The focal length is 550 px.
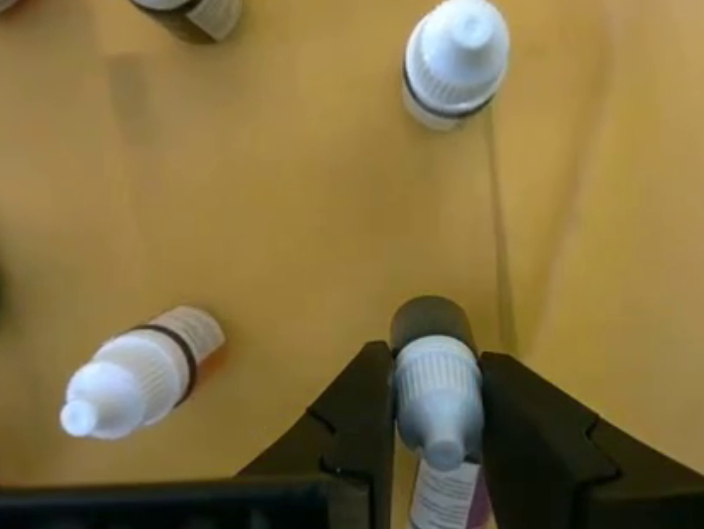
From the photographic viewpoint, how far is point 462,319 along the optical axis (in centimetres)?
11.8

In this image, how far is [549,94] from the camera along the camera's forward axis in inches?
4.89

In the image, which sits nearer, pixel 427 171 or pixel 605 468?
pixel 605 468

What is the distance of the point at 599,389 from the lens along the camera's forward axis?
132mm

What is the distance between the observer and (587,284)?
0.424 ft

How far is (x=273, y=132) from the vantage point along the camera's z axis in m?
0.131

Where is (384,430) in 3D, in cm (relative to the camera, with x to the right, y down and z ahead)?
(0.4, 2.2, 7.1)

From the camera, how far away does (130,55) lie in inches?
5.18

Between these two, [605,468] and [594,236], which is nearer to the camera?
[605,468]

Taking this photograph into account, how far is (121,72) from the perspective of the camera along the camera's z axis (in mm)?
132

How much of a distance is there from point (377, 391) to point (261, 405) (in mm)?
66

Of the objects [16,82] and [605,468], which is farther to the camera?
[16,82]

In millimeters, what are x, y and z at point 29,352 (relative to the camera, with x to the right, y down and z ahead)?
(-81, 22, 143)

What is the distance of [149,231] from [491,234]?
0.082 metres

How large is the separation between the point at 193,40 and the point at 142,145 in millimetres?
27

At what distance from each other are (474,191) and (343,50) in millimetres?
44

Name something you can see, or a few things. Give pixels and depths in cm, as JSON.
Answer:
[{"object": "small vial", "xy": [433, 424], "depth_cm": 8.4}]

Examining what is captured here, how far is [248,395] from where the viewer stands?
14.0 cm
